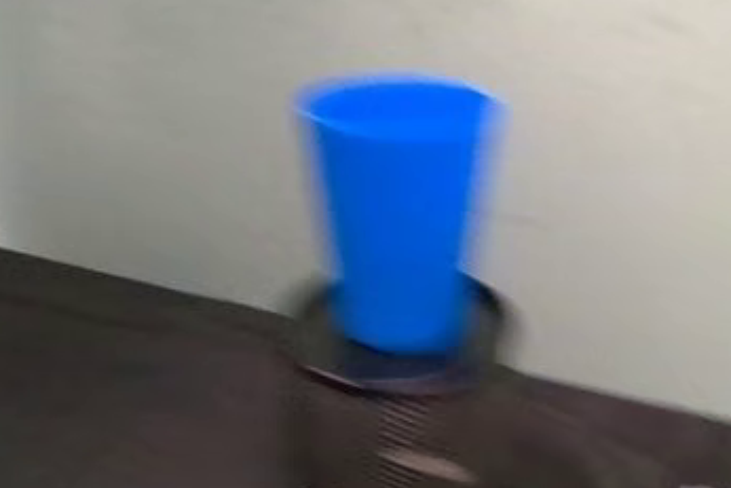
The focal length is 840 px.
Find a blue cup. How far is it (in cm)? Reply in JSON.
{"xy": [400, 140], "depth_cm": 24.1}
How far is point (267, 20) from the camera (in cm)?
74.8
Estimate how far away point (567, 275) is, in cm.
74.8
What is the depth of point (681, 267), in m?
0.708
